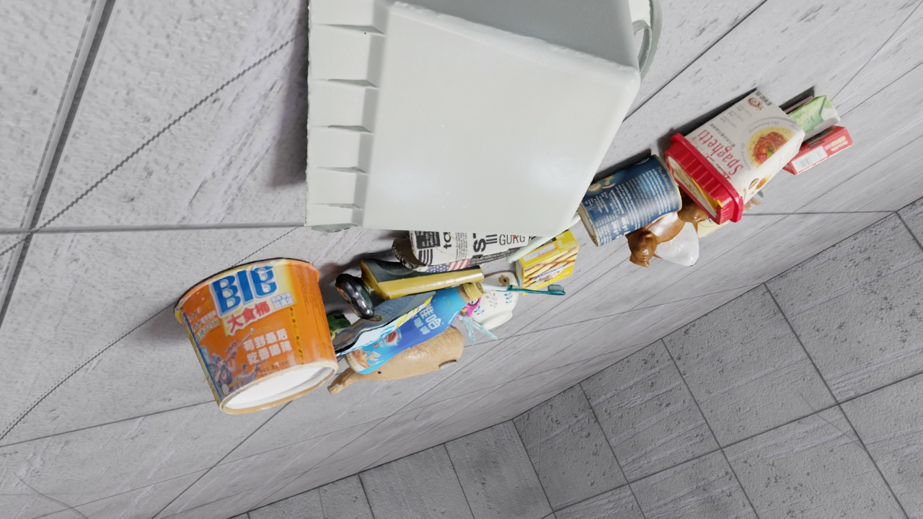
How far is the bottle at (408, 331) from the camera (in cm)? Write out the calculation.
Edge pixels: (354, 371), (464, 295)
Actual size ~ 18.7 cm
Size in pixels = sqrt((464 - 354)**2 + (371 - 295)**2) = 134 px
Focal length ~ 660 px
Depth = focal length * actual size / size in pixels = 660 * 18.7 / 134 = 92.1 cm
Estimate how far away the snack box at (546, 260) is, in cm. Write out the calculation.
Edge pixels: (518, 283), (578, 246)
Actual size ~ 10.8 cm
Size in pixels = sqrt((578 - 518)**2 + (283 - 246)**2) = 70 px
Depth = focal length * actual size / size in pixels = 660 * 10.8 / 70 = 101.8 cm
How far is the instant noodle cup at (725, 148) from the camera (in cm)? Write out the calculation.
Edge pixels: (686, 195), (777, 105)
Actual size ~ 15.0 cm
Size in pixels = sqrt((777 - 686)**2 + (195 - 105)**2) = 128 px
Depth = focal length * actual size / size in pixels = 660 * 15.0 / 128 = 77.3 cm
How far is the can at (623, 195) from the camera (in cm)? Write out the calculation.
Edge pixels: (582, 221), (673, 179)
Actual size ~ 12.2 cm
Size in pixels = sqrt((673 - 582)**2 + (221 - 179)**2) = 100 px
Depth = focal length * actual size / size in pixels = 660 * 12.2 / 100 = 80.5 cm
